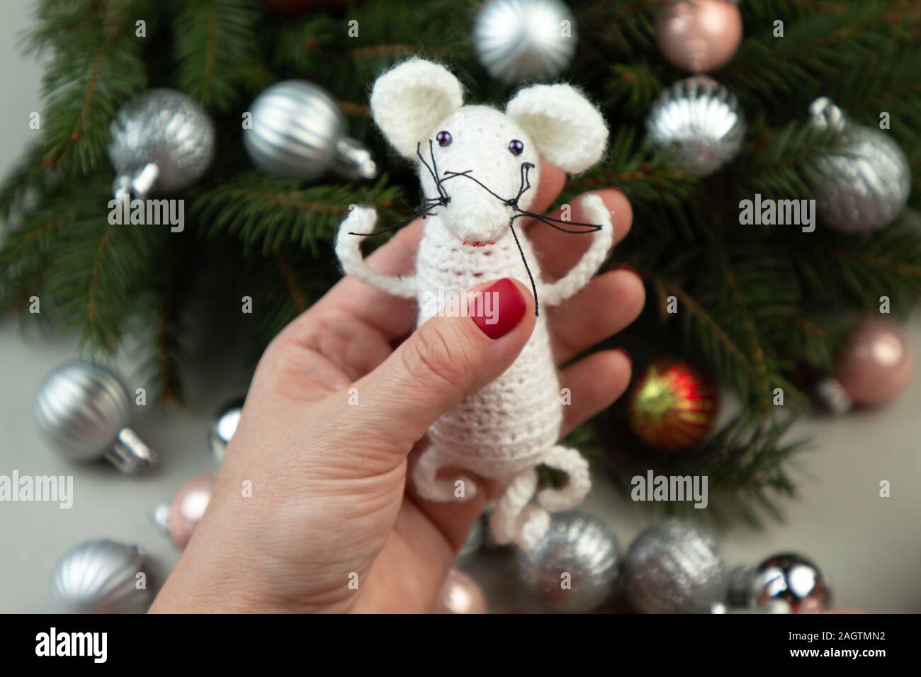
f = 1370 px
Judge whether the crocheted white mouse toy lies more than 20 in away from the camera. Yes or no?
No.
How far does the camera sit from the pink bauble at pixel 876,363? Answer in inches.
About 19.9 in.
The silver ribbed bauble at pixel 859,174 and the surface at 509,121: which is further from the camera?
The silver ribbed bauble at pixel 859,174.
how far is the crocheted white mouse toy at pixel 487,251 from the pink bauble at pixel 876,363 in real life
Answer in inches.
About 7.8 in.
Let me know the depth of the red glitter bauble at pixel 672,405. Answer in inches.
About 18.4 in.
